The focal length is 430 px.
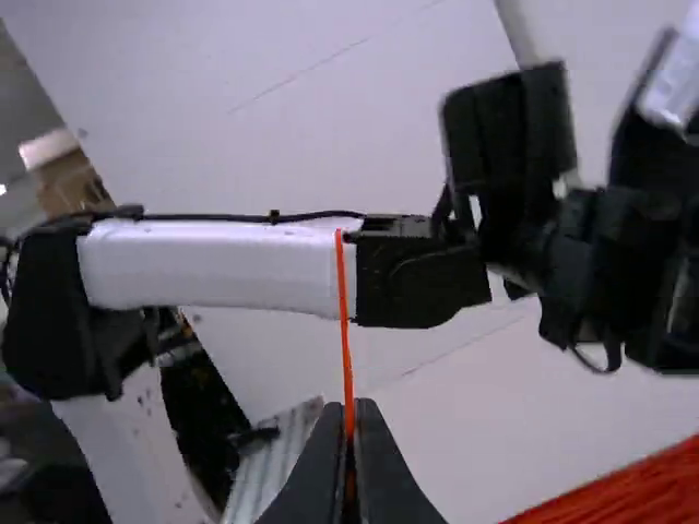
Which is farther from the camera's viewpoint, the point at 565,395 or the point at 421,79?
the point at 421,79

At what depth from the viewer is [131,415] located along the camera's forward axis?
31.9cm

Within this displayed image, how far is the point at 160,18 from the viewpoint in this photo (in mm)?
713

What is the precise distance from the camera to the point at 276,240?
0.844ft

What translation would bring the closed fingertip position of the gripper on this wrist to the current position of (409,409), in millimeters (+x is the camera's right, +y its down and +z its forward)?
(101, 214, 651)

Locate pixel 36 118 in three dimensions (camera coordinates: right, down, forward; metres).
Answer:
(-1.960, -0.927, 2.642)

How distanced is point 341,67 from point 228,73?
0.641 ft

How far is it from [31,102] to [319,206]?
280.6cm

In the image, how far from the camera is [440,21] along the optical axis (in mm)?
733

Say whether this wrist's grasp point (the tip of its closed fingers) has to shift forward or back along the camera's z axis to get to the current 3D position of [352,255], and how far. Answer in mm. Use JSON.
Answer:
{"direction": "forward", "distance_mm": 150}

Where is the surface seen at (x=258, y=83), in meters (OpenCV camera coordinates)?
(-0.161, -0.320, 0.743)

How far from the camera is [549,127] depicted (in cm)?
21.4

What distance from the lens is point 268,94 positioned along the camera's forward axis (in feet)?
2.451

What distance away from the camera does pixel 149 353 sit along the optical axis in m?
0.338

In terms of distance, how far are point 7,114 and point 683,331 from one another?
3.491m

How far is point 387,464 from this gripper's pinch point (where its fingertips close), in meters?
0.031

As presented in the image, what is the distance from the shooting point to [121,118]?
746 millimetres

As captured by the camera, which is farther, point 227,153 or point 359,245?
point 227,153

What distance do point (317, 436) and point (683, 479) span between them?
20.18 inches

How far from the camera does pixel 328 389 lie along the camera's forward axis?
2.848 ft

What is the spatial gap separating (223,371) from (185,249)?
0.645 m

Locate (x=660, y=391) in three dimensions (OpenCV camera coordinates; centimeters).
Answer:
(39.1, 15.7, 53.6)

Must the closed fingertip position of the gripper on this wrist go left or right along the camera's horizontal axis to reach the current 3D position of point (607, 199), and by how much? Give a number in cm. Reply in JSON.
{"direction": "right", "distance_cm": 9.1}

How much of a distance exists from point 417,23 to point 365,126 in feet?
0.632

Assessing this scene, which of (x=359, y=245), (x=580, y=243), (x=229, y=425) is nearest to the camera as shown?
(x=580, y=243)

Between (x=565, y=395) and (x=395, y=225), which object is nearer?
(x=395, y=225)

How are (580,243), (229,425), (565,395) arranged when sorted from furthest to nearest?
(229,425)
(565,395)
(580,243)
